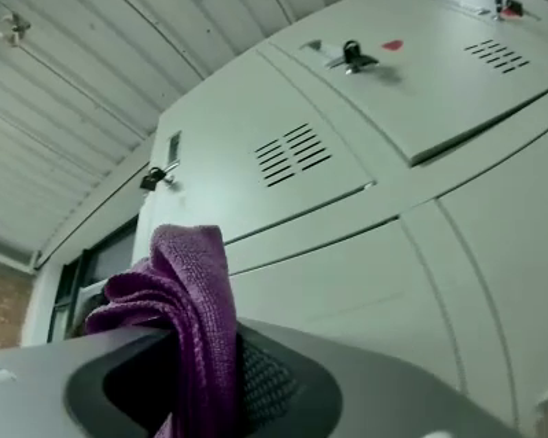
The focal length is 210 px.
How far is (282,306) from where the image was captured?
15.0 centimetres

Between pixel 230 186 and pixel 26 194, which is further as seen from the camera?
pixel 26 194

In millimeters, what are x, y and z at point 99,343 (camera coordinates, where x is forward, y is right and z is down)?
(53, -61, 49)

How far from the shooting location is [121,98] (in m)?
1.185

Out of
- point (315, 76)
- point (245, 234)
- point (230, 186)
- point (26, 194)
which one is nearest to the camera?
point (245, 234)

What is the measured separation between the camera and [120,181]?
5.214 ft

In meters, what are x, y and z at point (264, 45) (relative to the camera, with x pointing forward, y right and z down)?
(0.383, 0.001, -0.377)

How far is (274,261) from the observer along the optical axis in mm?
170

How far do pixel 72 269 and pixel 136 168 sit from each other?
8.386ft

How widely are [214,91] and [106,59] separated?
4.697 feet

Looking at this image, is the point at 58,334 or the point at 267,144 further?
the point at 58,334

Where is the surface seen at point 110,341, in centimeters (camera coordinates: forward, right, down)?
(5.6, -5.9, 4.9)

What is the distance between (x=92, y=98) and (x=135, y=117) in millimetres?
392

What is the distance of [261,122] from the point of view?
0.256 m

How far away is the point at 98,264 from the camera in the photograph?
80.90 inches

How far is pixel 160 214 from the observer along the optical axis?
0.851ft

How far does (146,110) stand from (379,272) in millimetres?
1884

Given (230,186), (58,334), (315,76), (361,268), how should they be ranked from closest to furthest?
(361,268) → (230,186) → (315,76) → (58,334)

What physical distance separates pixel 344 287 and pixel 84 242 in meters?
3.248

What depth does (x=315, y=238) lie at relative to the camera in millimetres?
165

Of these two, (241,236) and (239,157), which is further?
(239,157)

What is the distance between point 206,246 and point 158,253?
0.024 m

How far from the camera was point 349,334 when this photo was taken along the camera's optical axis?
127mm
